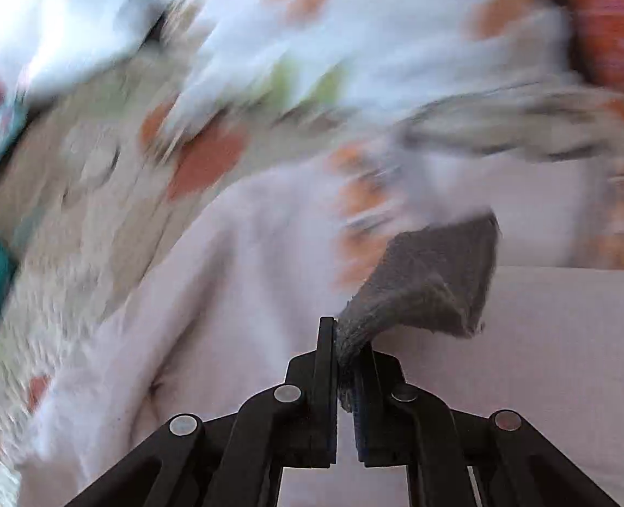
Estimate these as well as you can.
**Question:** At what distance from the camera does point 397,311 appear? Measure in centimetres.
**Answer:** About 10.1 centimetres from the camera.

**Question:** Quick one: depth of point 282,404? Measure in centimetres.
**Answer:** Around 7.6 centimetres.

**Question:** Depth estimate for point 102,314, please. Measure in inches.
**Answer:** Estimated at 11.9 inches.

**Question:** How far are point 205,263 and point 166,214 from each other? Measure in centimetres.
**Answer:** They're about 9.1 centimetres apart.

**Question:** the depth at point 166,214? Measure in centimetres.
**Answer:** I'd say 34.7 centimetres.

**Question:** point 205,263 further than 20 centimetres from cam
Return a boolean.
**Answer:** True

